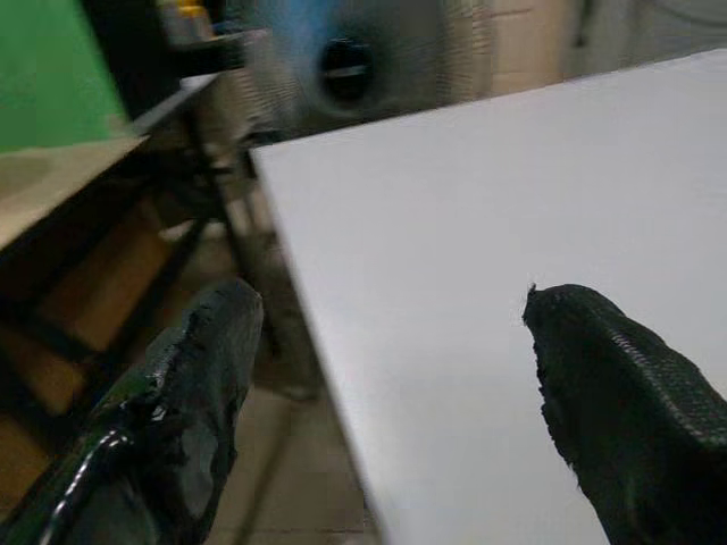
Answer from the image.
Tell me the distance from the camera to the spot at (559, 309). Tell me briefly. The spot at (559, 309) sits about 8.8 cm away.
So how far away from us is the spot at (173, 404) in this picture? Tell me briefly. Its depth is about 6.3 cm.
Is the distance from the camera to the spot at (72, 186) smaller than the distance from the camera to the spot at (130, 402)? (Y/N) N
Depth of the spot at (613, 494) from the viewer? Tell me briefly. Looks like 7.1 cm.
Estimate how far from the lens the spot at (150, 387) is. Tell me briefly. Maybe 6.2 cm.
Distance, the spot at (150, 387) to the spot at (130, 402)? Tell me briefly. Roughly 0.3 cm in a straight line.
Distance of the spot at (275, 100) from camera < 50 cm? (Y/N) N
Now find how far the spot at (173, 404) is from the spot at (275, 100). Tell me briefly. About 78.8 cm, straight-line.
